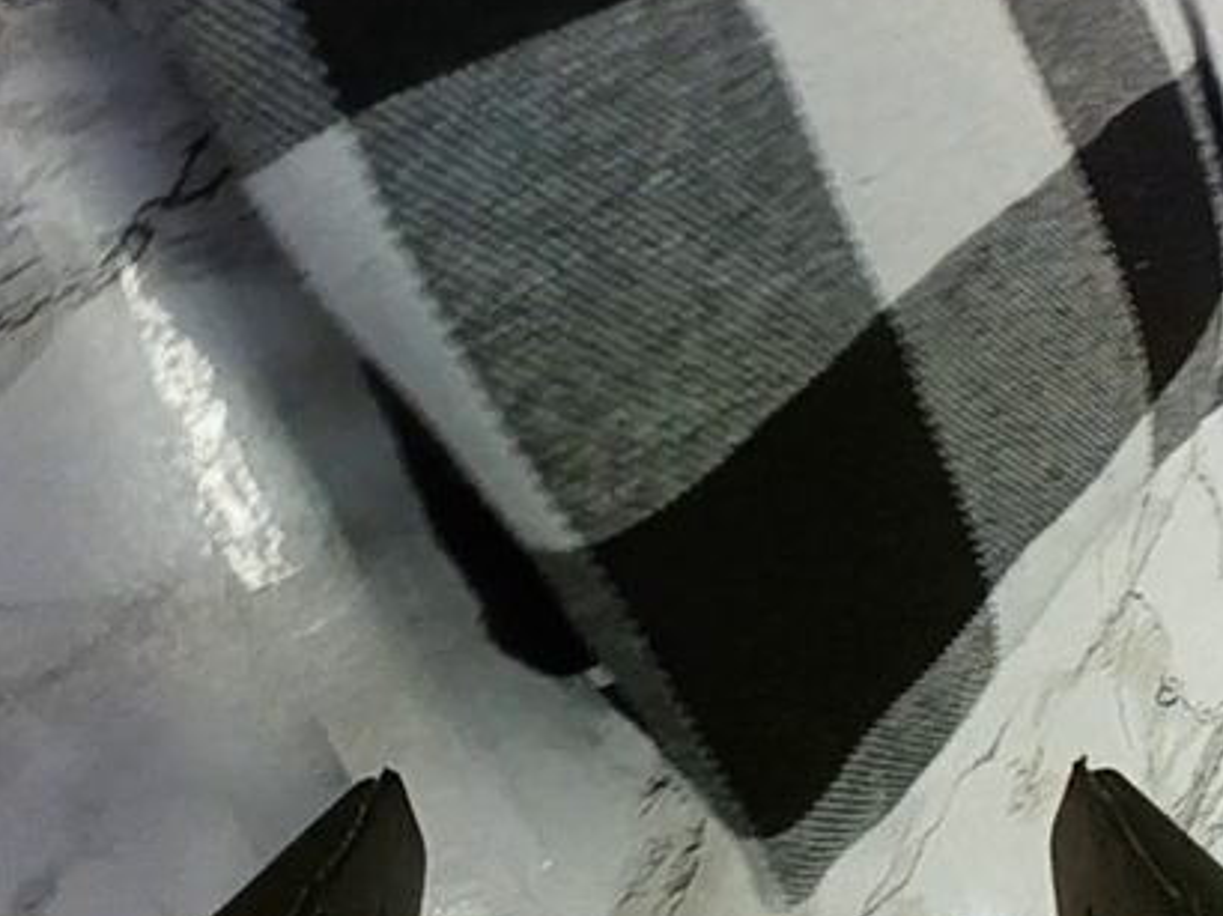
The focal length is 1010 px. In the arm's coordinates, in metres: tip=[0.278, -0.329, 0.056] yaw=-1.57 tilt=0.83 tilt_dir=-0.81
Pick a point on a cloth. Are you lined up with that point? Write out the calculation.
Cloth: pixel (732, 31)
Going straight down, the gripper lands at: (738, 836)
Offset right in the image ≈ -0.007 m
Offset up in the image ≈ 0.078 m
Image right, in the arm's axes = (cos(yaw), sin(yaw)) = (cos(-1.57), sin(-1.57)) = (0.001, -1.000)
Image up, in the arm's axes = (-sin(yaw), cos(yaw)) = (1.000, 0.001)
Move = offset right × image right + offset up × image up = -0.007 × (0.001, -1.000) + 0.078 × (1.000, 0.001) = (0.078, 0.007) m
Target = tip + move = (0.278, -0.329) + (0.078, 0.007) = (0.356, -0.322) m
Distance to move = √(0.078² + 0.007²) = 0.078 m
Lined up (within 0.02 m)? 0.078 ≥ 0.02, so no
